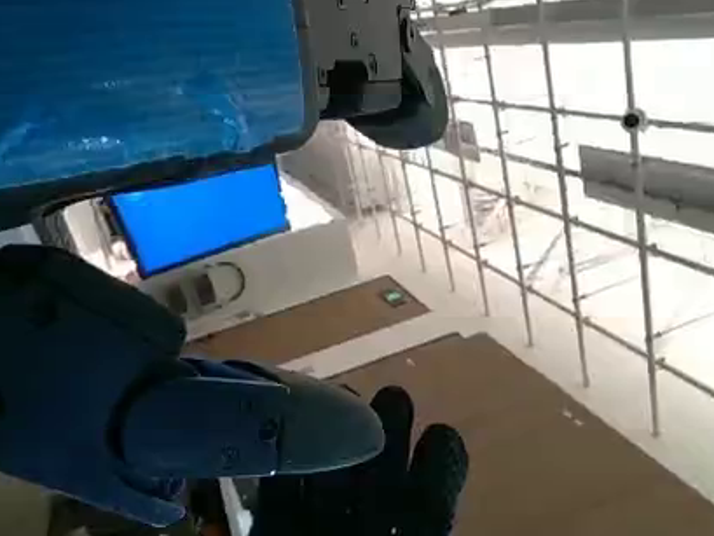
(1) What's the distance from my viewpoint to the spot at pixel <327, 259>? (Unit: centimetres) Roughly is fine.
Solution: 482 centimetres
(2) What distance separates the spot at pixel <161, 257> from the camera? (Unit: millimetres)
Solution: 1401 millimetres
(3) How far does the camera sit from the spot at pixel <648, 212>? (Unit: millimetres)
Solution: 3046 millimetres
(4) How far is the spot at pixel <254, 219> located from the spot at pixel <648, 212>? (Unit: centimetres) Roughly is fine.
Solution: 220 centimetres
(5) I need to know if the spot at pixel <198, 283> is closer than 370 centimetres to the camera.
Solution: no
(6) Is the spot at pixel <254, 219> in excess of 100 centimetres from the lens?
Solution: yes
